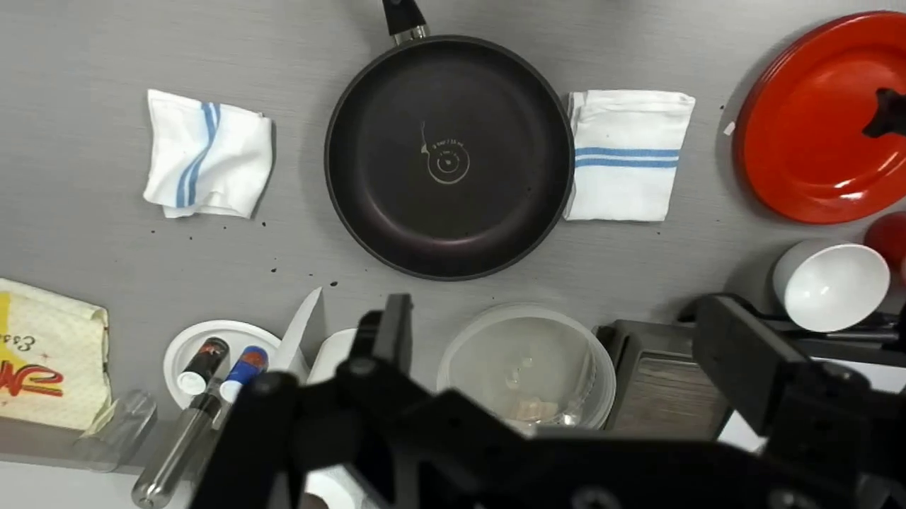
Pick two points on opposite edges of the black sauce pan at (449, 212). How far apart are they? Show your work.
True size ≈ 30.4 cm
Opposite edges: (336, 104), (565, 208)
Size in pixels = √((565 - 336)² + (208 - 104)²) = 252 px
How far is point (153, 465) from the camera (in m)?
0.617
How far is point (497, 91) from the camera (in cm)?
63.9
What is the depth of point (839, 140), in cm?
65.6
